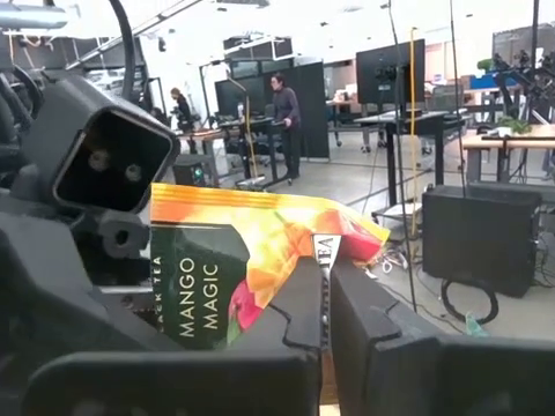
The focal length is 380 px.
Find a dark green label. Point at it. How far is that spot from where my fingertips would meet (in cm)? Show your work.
Where the fingertips would meet: at (319, 274), depth ≈ 10.9 cm
Dark green label: at (198, 250), depth ≈ 10.9 cm
Forward = object depth - fingertip depth = 10.9 - 10.9 = 0.0 cm
Right of the fingertips ≈ -3.5 cm
Down from the fingertips ≈ -0.7 cm
Total distance = √(forward² + right² + down²) = √(0.0² + (-3.5)² + (-0.7)²) = 3.6 cm
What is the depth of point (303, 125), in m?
5.397
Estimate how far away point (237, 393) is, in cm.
3.5
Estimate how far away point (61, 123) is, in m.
0.153
